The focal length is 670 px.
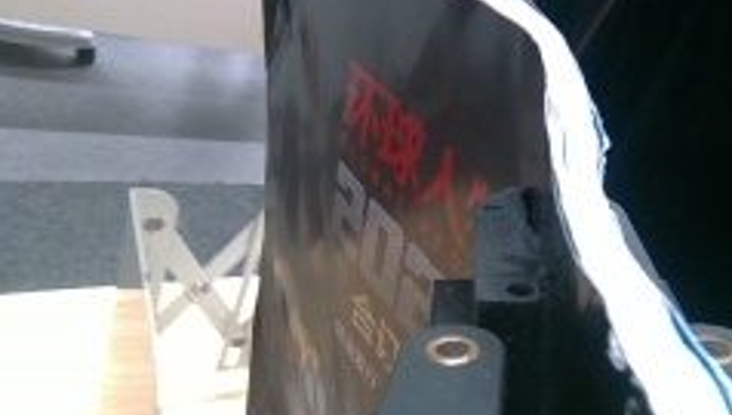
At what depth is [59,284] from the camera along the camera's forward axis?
4.421 ft

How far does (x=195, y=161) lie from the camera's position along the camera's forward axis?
1816 mm

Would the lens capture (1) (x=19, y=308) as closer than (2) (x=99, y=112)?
Yes

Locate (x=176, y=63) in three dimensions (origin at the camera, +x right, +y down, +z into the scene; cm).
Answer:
(-58.1, -45.6, 222.0)

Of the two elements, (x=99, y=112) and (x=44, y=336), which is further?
(x=99, y=112)

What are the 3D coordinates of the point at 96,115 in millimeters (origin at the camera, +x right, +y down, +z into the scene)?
(-679, -238, 1849)

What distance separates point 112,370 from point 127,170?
4.484ft

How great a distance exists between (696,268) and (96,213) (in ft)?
4.41

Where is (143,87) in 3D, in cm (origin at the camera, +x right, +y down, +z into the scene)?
(-62.6, -34.5, 204.0)

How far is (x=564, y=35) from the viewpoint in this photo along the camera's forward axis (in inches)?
61.52

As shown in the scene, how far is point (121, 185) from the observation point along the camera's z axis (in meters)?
1.64

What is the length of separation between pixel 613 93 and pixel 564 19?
0.781ft

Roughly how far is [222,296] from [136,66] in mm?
1855

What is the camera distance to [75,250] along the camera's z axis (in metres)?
1.43

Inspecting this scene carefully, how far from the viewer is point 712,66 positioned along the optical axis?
4.746 ft

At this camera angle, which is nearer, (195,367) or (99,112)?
(195,367)

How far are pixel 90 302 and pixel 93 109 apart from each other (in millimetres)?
1482

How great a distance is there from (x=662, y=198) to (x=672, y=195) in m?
0.03

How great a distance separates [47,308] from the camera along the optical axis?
0.49 metres

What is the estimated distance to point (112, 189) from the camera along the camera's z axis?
1.62 meters

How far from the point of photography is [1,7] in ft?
4.62
